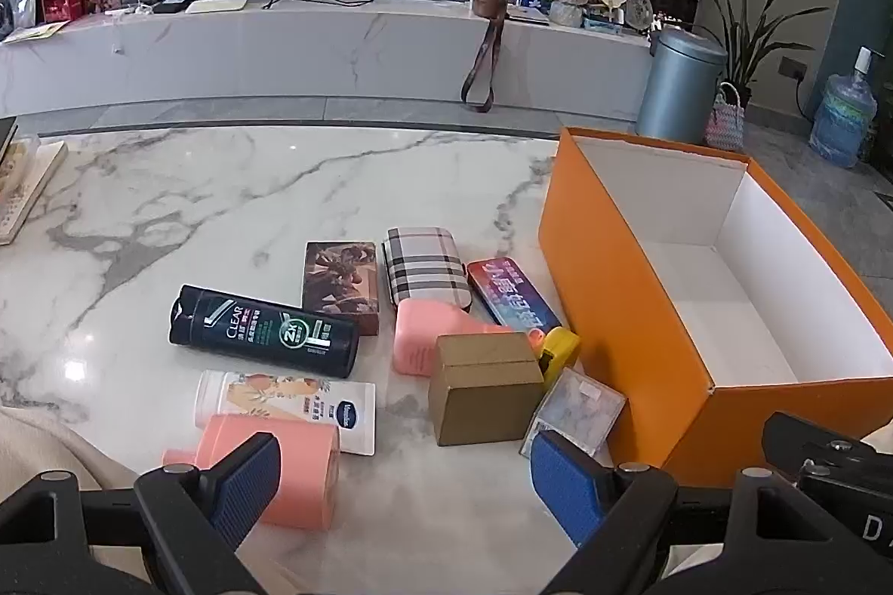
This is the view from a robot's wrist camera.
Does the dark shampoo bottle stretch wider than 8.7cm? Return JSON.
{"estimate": false}
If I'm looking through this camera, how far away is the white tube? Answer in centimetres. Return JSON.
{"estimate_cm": 33.5}
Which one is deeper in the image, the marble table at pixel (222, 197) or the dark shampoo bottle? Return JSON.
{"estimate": "marble table"}
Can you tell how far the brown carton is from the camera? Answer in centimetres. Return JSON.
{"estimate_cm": 30.9}
